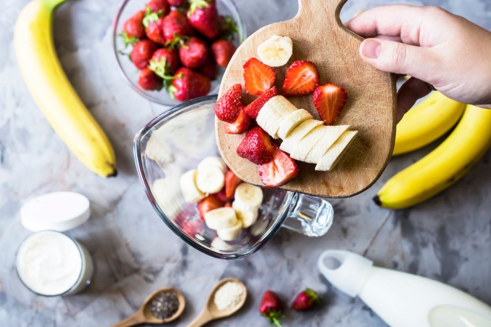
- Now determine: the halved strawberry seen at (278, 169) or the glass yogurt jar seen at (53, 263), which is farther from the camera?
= glass yogurt jar
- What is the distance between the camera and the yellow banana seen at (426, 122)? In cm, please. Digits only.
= 53.9
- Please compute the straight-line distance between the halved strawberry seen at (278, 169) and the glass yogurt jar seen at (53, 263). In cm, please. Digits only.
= 25.0
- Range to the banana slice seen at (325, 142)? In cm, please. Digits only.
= 42.3
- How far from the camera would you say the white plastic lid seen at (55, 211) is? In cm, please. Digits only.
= 55.3
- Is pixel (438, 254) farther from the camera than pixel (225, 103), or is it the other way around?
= pixel (438, 254)
